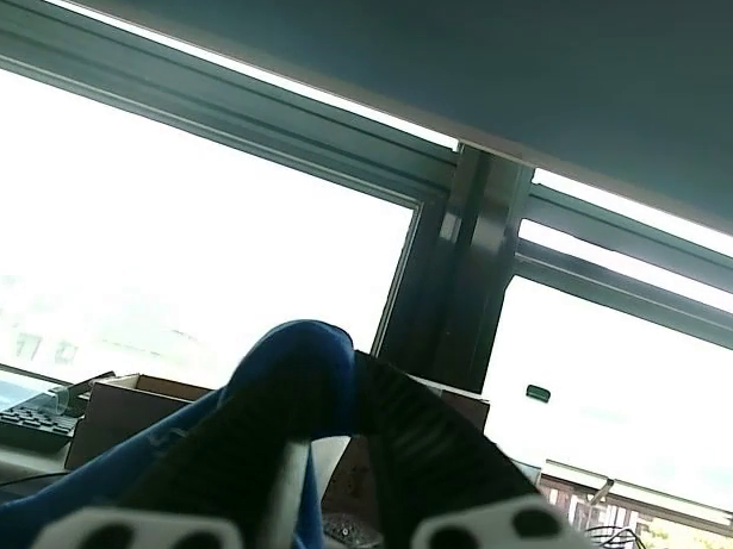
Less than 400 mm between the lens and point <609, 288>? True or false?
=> False.
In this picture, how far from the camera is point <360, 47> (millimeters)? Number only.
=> 598
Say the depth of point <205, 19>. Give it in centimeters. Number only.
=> 61.9
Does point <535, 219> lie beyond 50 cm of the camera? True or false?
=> True.
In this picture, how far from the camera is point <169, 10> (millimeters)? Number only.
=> 620
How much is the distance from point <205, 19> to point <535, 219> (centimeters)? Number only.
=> 65.4
